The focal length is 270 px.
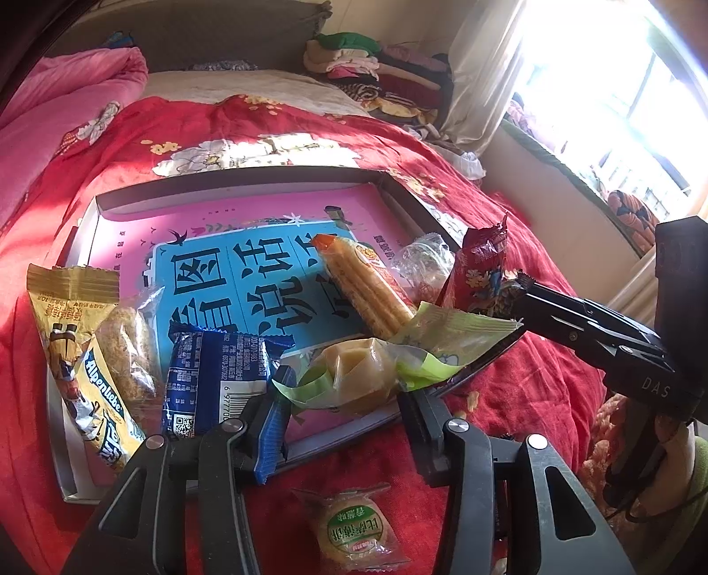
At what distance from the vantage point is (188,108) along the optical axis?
1.200ft

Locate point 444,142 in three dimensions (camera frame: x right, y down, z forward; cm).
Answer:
(52.6, -88.5, 125.4)

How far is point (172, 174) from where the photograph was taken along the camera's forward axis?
0.230 m

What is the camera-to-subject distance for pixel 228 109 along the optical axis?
0.407 m

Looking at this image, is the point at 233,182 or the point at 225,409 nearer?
the point at 225,409

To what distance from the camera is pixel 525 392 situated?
0.183 metres

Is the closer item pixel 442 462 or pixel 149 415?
pixel 442 462

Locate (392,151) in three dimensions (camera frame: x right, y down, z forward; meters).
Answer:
(0.085, -0.294, 0.466)

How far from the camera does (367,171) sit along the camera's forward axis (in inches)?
10.80

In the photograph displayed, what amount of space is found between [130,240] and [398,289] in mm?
209

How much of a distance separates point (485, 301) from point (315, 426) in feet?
0.354

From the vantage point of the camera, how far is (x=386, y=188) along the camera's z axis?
0.282 m

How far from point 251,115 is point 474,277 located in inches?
19.83

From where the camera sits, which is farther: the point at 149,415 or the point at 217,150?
the point at 217,150

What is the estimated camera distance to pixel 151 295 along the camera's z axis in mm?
121

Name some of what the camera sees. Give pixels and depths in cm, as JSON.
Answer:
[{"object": "pale green-wrapped pastry", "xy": [367, 372], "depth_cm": 9.3}, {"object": "round green-label cookie", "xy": [354, 531], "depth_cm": 9.1}]

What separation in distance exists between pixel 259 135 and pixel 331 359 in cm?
40.0

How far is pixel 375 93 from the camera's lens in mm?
1234
